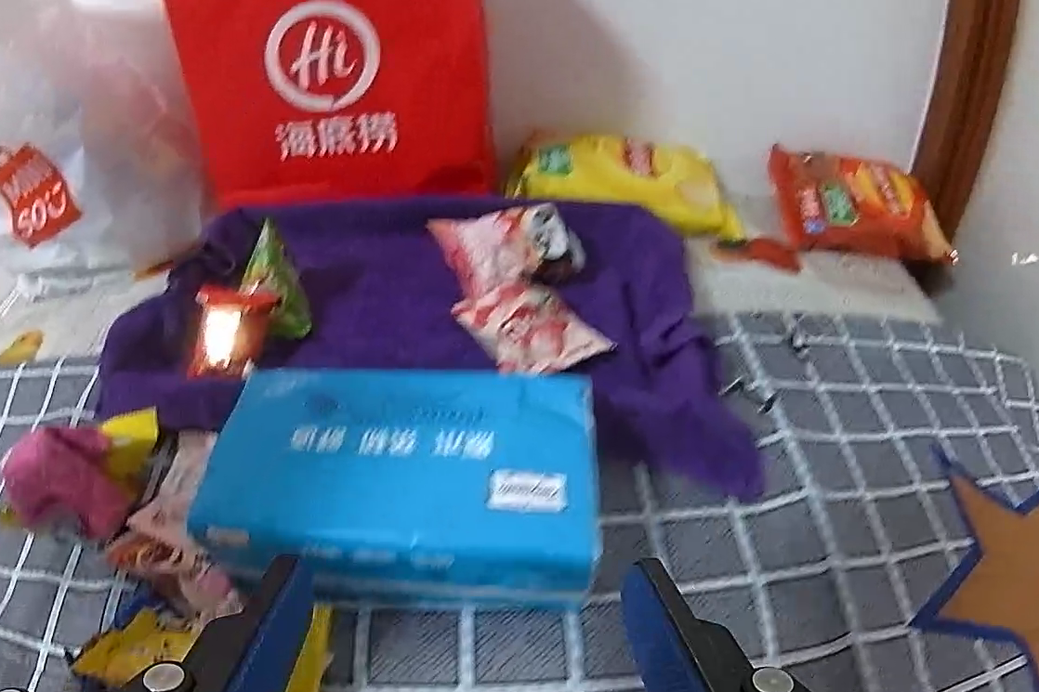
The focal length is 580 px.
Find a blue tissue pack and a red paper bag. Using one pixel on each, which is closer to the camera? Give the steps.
Blue tissue pack: pixel (415, 489), depth ≈ 20.2 cm
Red paper bag: pixel (327, 32), depth ≈ 31.8 cm
Comparison: 20.2 < 31.8
Closer: blue tissue pack
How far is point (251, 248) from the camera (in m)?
0.422
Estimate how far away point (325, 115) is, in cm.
36.7
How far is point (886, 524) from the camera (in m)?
0.232
